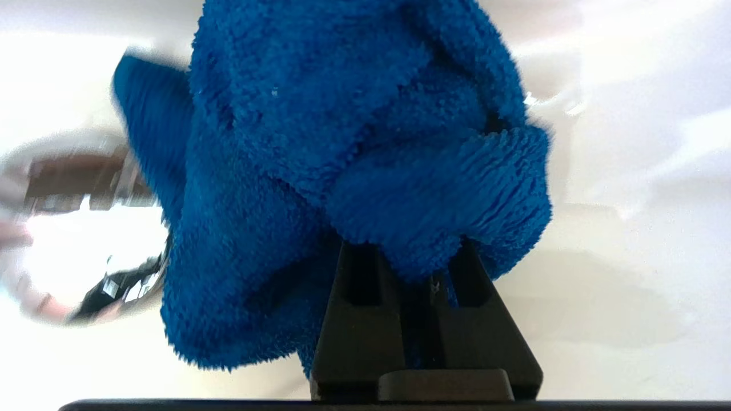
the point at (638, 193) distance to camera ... 15.0 centimetres
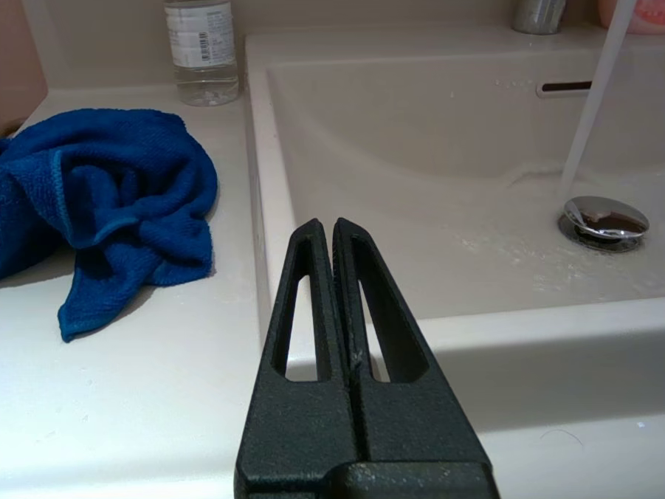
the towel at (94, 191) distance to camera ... 25.3 centimetres
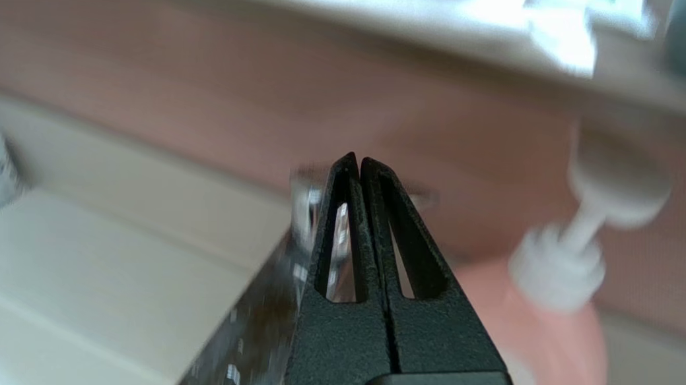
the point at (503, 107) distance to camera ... 22.8 centimetres
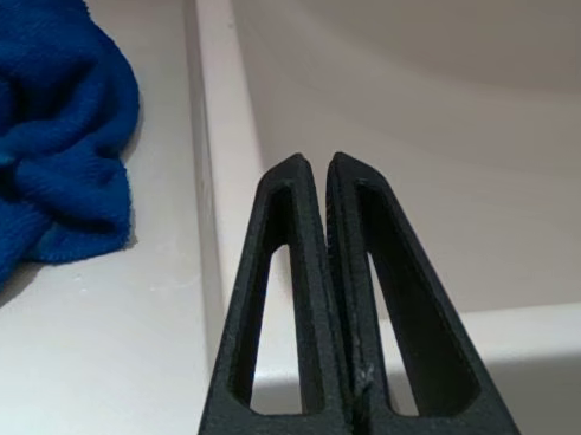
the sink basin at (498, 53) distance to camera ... 48.0 centimetres
